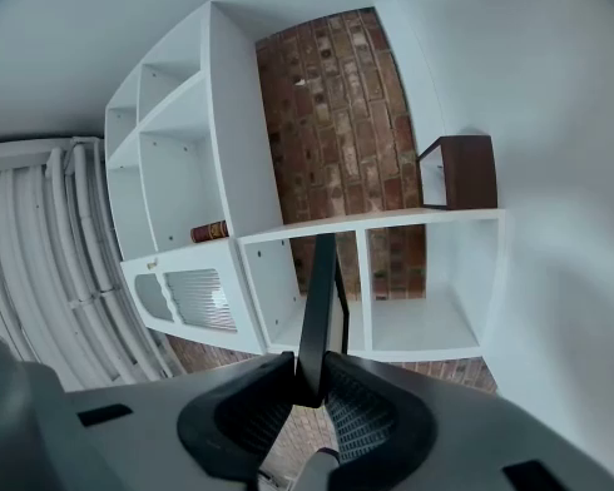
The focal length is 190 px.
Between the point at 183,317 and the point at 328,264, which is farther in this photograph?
the point at 183,317

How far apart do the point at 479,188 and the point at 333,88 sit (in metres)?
0.534

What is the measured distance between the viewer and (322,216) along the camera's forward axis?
626mm

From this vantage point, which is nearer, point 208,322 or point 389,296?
point 208,322

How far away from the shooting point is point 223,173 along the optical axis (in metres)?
0.366

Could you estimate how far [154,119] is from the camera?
0.409 metres

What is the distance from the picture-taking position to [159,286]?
51.4 centimetres

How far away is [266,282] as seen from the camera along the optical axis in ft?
1.469

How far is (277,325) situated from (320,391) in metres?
0.409

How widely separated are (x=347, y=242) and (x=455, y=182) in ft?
1.276

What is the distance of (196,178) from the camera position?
641mm

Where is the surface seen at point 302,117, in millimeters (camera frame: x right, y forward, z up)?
(-15, 571, 429)

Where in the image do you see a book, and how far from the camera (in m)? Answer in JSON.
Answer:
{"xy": [211, 231], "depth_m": 0.499}

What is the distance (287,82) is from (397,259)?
721 millimetres

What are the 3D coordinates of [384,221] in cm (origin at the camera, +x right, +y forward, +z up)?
(12.1, 28.6, 3.9)

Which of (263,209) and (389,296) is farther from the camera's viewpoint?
(389,296)

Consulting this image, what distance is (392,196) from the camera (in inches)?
21.35

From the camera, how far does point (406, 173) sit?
51.5 cm
